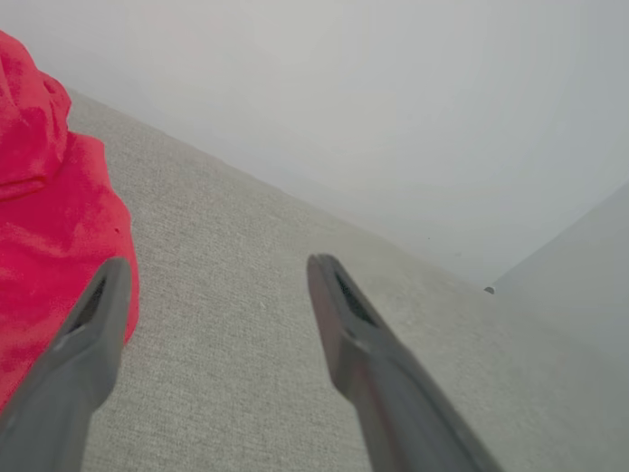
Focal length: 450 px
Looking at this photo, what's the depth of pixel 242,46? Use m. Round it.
0.45m
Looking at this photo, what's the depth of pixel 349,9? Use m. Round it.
0.45m
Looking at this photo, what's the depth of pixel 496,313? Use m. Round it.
0.53m
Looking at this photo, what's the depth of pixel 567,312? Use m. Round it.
0.89m
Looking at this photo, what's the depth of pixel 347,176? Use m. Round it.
0.58m
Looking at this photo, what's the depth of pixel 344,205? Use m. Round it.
0.61m
